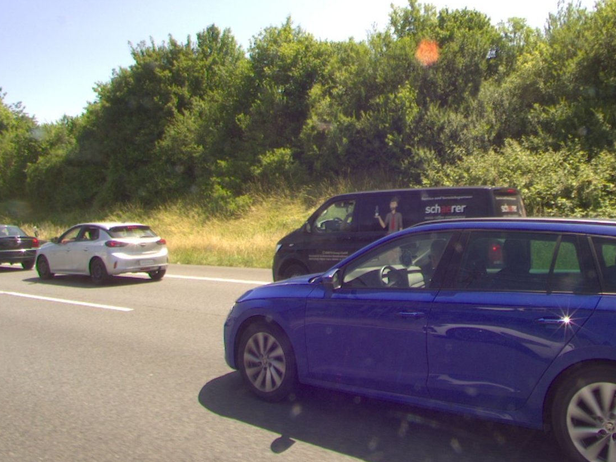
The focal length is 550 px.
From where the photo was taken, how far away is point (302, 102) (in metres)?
30.3

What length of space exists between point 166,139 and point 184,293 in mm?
23058

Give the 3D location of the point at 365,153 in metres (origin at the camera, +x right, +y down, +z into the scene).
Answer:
(2.75, -3.48, 25.24)

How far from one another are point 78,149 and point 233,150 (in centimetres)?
1420

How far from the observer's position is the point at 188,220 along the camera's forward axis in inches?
1124

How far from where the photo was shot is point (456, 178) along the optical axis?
67.6ft

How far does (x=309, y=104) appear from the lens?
29.1m

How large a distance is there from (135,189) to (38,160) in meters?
16.4

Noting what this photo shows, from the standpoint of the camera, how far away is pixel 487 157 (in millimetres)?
19823

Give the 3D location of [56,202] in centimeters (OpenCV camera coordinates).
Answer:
(-1654, -187, 3886)

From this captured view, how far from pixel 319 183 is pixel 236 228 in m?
4.50

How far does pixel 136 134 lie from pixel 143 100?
206 cm

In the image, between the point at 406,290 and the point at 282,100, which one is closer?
the point at 406,290

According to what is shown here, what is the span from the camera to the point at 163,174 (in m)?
32.6

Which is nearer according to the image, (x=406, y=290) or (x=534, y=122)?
(x=406, y=290)

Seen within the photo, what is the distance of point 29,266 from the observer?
19066mm

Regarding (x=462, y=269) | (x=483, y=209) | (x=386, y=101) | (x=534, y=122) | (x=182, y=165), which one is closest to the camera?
(x=462, y=269)

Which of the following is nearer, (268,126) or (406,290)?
(406,290)

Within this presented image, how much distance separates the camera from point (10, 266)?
764 inches

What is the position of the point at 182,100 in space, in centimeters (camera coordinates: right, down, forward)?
(-765, -785, 3501)

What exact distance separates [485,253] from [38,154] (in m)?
45.9

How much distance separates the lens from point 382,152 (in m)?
24.5

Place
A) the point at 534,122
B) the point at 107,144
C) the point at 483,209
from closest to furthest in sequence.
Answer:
the point at 483,209 < the point at 534,122 < the point at 107,144
